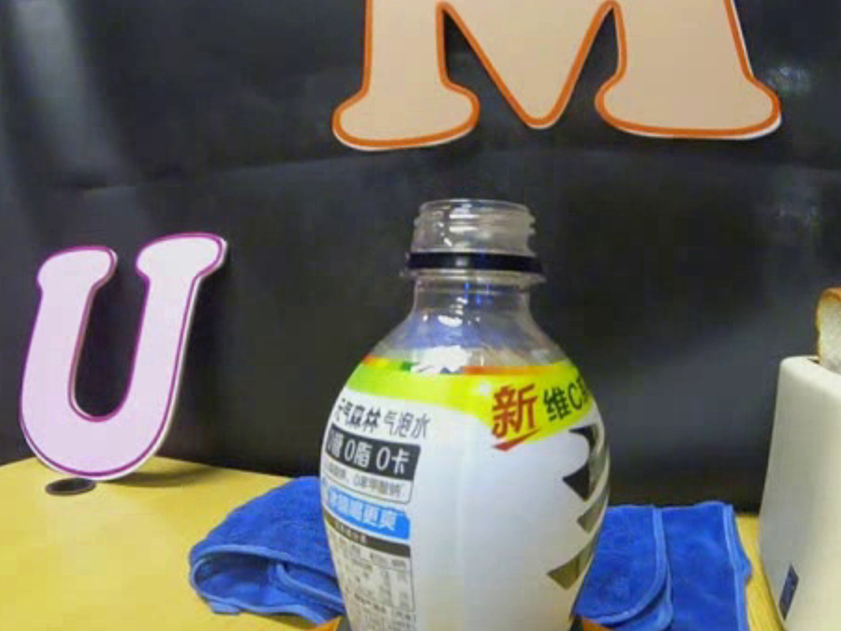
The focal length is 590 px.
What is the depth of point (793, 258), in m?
0.419
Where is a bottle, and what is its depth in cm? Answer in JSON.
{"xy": [468, 432], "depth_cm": 9.4}
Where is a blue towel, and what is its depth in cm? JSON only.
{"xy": [666, 568], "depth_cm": 33.6}
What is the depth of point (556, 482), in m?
0.097
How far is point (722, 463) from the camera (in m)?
0.469
